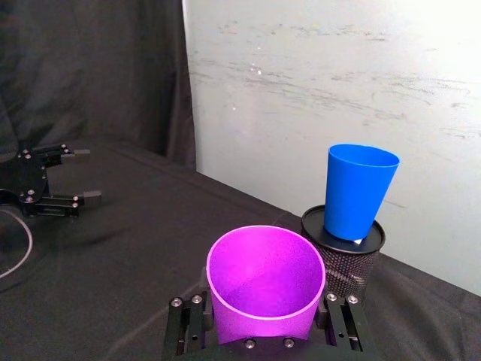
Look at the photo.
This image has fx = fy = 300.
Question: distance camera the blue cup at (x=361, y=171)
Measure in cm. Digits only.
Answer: 24.7

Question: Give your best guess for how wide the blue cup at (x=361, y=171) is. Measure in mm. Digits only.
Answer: 50

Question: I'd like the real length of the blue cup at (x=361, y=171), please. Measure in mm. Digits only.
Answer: 95

